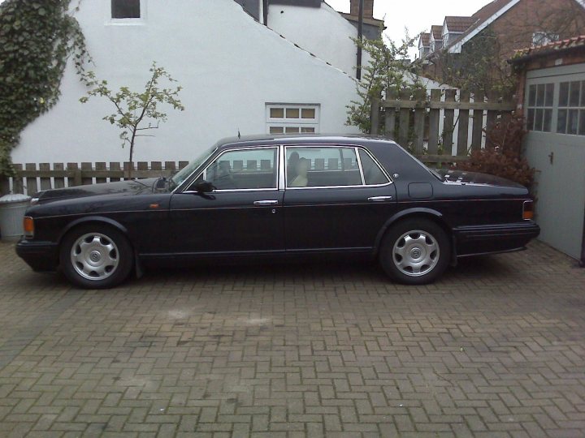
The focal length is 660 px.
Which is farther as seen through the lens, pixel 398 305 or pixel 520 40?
pixel 520 40

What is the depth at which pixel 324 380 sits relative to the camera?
15.2 feet

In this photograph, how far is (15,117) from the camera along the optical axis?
10961 millimetres

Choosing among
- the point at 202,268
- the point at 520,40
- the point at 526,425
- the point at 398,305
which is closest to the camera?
the point at 526,425

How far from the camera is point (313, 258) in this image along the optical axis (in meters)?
6.88

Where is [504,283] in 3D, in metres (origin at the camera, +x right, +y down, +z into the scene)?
(2.28, 0.69, 7.05)

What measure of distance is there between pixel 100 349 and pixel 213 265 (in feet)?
6.56

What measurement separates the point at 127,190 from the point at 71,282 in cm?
115

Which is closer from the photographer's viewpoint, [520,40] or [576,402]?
[576,402]

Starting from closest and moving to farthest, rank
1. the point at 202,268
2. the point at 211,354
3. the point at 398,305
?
1. the point at 211,354
2. the point at 398,305
3. the point at 202,268

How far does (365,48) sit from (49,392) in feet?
27.8

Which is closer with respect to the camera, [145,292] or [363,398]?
[363,398]

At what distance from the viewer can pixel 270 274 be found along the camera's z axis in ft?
24.3

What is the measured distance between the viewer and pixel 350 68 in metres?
19.2

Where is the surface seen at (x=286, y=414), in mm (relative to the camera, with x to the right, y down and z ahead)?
(-38, 1239, 4141)

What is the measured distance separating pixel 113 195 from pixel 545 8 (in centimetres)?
1978

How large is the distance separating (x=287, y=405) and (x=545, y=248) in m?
5.56

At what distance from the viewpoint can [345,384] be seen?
179 inches

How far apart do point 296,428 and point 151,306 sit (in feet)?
9.05

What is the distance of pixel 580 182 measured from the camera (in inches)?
307

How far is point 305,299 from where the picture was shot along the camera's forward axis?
6.50 m

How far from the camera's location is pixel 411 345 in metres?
5.28

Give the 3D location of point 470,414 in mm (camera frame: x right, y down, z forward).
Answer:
(1122, 1235, 4145)
